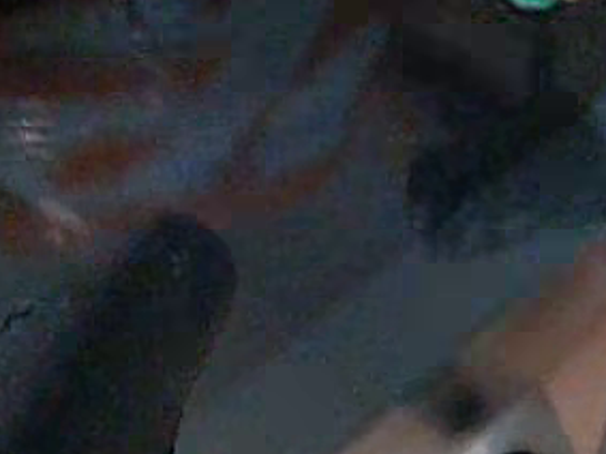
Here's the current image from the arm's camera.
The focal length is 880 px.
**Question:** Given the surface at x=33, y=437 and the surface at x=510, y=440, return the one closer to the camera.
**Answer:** It's the surface at x=33, y=437.

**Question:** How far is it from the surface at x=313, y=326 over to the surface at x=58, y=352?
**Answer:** My estimate is 0.185 m.

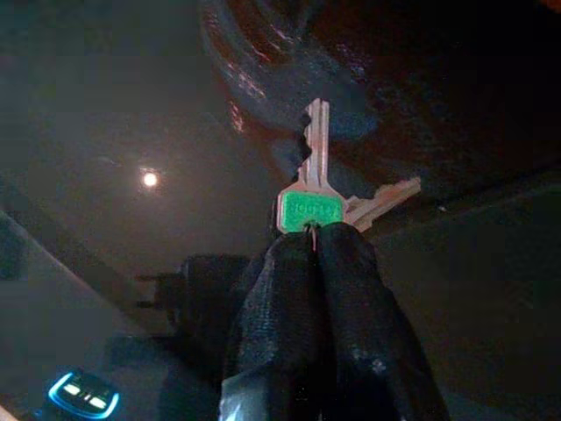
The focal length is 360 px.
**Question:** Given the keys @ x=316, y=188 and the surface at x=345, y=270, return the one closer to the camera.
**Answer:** It's the surface at x=345, y=270.

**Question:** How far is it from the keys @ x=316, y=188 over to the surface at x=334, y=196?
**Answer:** My estimate is 0.007 m.

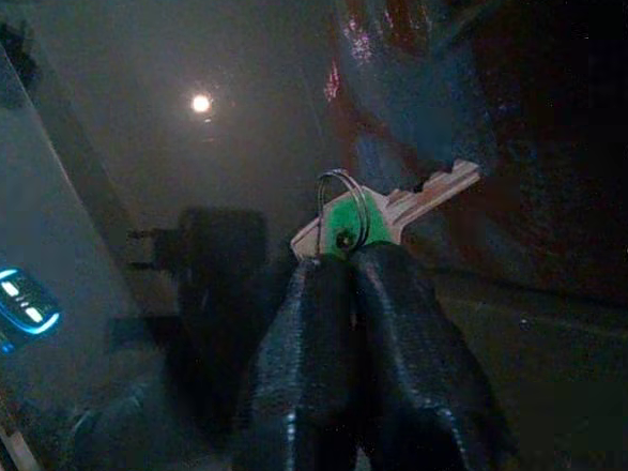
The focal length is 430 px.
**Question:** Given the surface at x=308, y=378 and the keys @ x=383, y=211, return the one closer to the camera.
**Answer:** It's the surface at x=308, y=378.

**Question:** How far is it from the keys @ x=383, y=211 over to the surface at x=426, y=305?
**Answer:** My estimate is 0.039 m.

